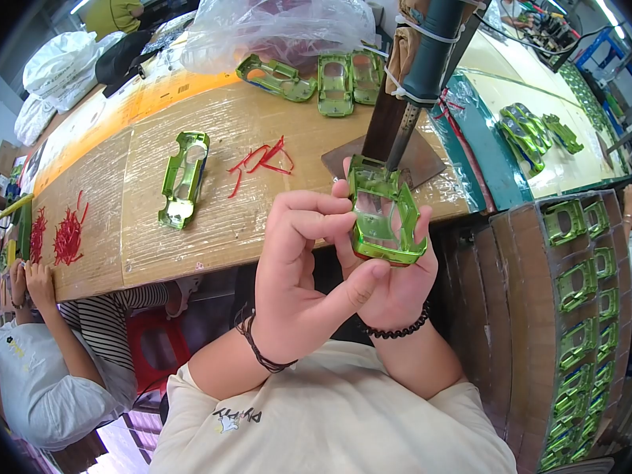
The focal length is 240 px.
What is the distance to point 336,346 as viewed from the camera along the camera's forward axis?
1.305 ft

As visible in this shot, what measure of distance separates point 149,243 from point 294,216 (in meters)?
0.271

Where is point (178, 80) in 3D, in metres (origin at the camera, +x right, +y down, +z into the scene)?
(-0.284, -0.320, 0.361)

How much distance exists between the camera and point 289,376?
28.2 cm

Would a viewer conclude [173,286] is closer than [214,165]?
No

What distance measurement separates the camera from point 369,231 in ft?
0.647

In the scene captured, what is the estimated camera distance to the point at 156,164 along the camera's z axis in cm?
32.0

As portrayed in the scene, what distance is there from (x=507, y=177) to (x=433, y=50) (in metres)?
0.337

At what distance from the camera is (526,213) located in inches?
8.01

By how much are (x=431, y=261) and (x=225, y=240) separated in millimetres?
235

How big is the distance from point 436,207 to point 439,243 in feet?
0.558

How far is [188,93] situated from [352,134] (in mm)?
320

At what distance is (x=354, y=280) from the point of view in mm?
149

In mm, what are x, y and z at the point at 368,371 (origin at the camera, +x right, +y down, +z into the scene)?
(71, 186, 293)

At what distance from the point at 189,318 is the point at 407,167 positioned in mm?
1123

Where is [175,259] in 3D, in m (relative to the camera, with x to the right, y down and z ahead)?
(-0.189, 0.028, 0.287)

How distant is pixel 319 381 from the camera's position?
0.910ft

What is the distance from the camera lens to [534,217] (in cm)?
19.2

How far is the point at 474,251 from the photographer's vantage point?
0.327 metres

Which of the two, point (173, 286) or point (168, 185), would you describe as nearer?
point (168, 185)
